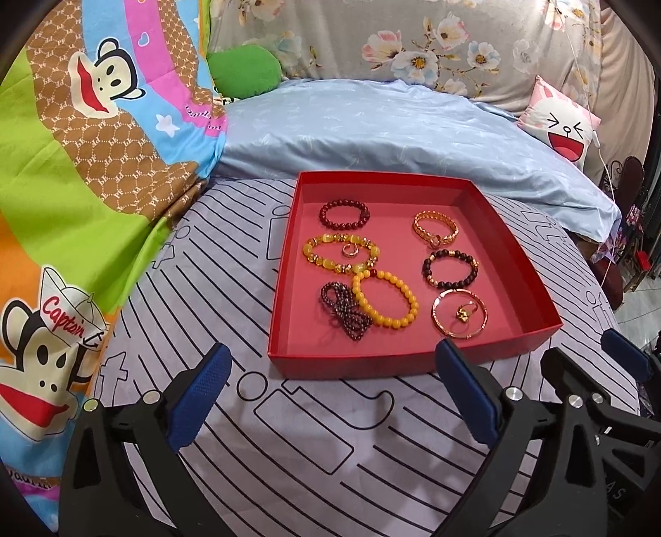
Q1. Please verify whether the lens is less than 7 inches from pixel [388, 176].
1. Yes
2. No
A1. 2

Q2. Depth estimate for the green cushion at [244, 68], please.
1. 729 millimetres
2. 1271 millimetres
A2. 1

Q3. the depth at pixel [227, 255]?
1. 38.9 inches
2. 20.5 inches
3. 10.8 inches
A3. 3

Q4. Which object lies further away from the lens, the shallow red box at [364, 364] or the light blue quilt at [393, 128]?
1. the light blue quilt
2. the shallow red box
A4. 1

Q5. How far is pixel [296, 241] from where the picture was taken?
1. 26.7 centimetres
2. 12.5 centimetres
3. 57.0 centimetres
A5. 1

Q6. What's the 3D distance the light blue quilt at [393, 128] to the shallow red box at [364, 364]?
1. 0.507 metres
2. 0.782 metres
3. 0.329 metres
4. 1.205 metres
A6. 1

